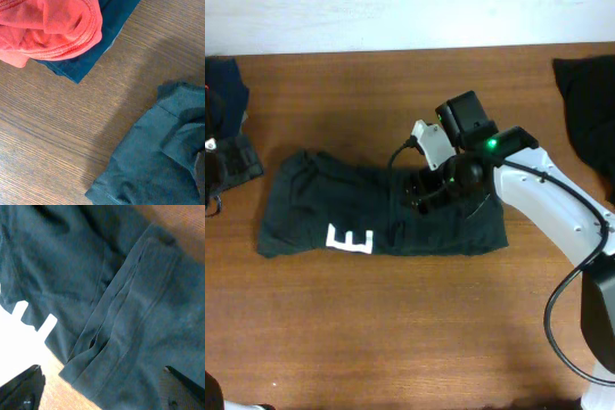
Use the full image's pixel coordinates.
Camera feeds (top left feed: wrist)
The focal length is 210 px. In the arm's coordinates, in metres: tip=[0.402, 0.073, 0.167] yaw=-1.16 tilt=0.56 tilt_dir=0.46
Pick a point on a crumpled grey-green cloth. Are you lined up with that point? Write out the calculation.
Crumpled grey-green cloth: pixel (204, 141)
Going straight down, the gripper lands at: (98, 130)
Error right in the picture: about 0.131 m
Error up in the picture: about -0.012 m
Picture right, in the arm's axes = (cos(yaw), sin(yaw)) = (cos(-1.16), sin(-1.16)) = (0.399, -0.917)
Picture up, in the arm's axes = (-sin(yaw), cos(yaw)) = (0.917, 0.399)
Move = error right * picture right + error up * picture up = 0.131 * (0.399, -0.917) + (-0.012) * (0.917, 0.399) = (0.041, -0.125) m
Target = tip + move = (0.402, 0.073) + (0.041, -0.125) = (0.443, -0.052) m
Distance to move = sqrt(0.041^2 + (-0.125)^2) = 0.132 m
Lined up (within 0.02 m)? 0.132 >= 0.02, so no
